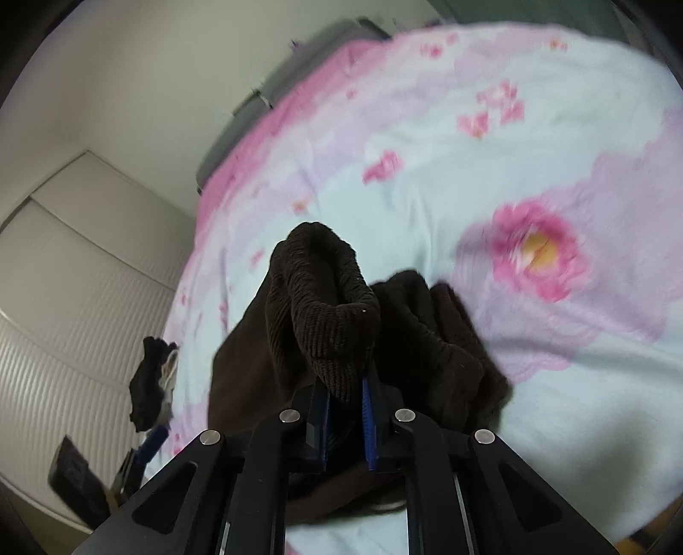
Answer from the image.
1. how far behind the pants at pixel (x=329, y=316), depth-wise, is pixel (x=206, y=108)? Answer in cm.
~144.5 cm
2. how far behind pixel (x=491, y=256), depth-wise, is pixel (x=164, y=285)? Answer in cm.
~149.9 cm
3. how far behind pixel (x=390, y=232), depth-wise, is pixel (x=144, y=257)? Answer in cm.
~136.2 cm
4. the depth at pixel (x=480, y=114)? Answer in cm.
~22.9 cm
